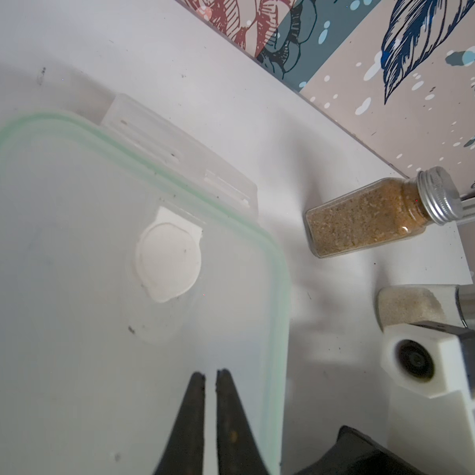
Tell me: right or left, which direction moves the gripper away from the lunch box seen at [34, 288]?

Right.

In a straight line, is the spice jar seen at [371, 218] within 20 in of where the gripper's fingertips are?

Yes.

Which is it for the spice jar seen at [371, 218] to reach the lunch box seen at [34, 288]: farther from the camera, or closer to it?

Closer.

